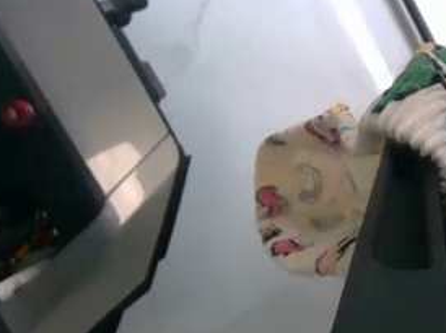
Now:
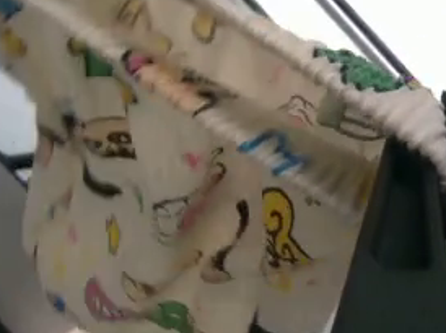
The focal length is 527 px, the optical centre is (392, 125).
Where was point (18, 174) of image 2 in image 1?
out of view
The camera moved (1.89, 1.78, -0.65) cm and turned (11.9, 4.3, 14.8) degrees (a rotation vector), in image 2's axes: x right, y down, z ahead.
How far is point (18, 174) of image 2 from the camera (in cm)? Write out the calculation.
Same point in image 1: out of view, so can't triangulate
Depth by eye ~ 55.6 cm
